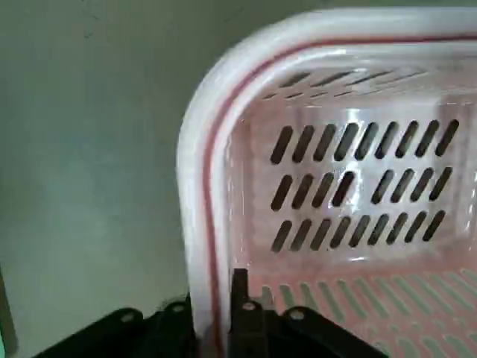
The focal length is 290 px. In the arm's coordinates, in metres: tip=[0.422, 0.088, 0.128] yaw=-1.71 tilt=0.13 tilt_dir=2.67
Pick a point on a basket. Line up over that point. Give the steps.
Basket: pixel (326, 162)
Where the gripper would land: (235, 214)
Offset right in the image ≈ 0.082 m
Offset up in the image ≈ 0.045 m
Image right, in the arm's axes = (cos(yaw), sin(yaw)) = (cos(-1.71), sin(-1.71)) = (-0.139, -0.990)
Image up, in the arm's axes = (-sin(yaw), cos(yaw)) = (0.990, -0.139)
Move = offset right × image right + offset up × image up = 0.082 × (-0.139, -0.990) + 0.045 × (0.990, -0.139) = (0.033, -0.087) m
Goal = tip + move = (0.422, 0.088) + (0.033, -0.087) = (0.455, 0.001) m
Distance to move = √(0.033² + (-0.087)²) = 0.093 m
Lined up to begin with (within 0.02 m)? 0.093 ≥ 0.02, so no
